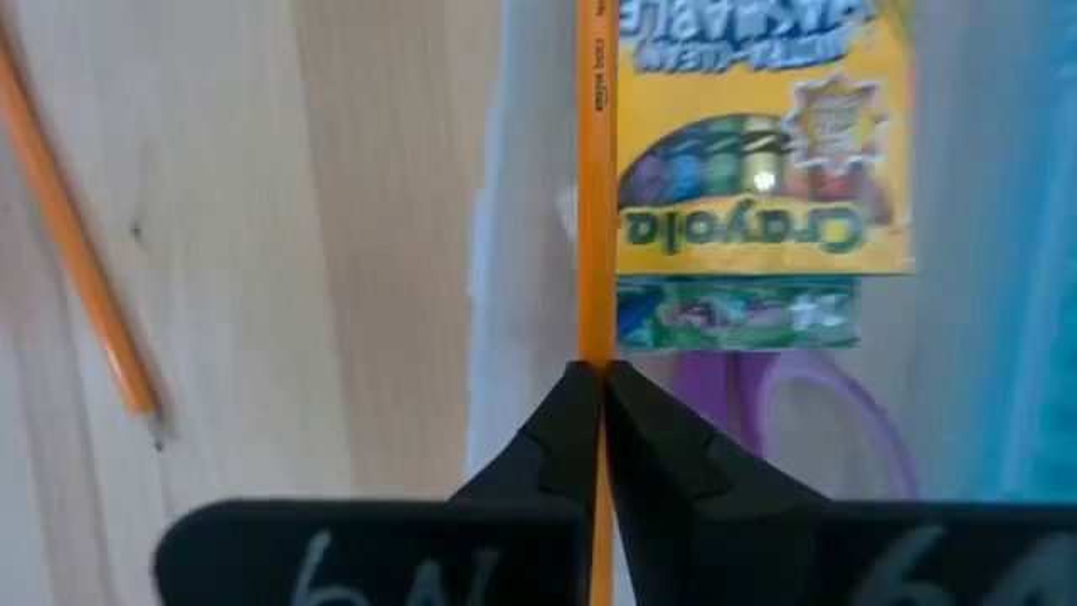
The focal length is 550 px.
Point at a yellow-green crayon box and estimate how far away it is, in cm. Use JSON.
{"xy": [764, 83], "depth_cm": 11.7}
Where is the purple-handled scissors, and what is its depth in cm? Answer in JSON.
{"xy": [727, 381], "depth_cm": 15.6}
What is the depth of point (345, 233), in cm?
16.9
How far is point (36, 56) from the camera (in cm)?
17.3
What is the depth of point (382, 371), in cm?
17.2
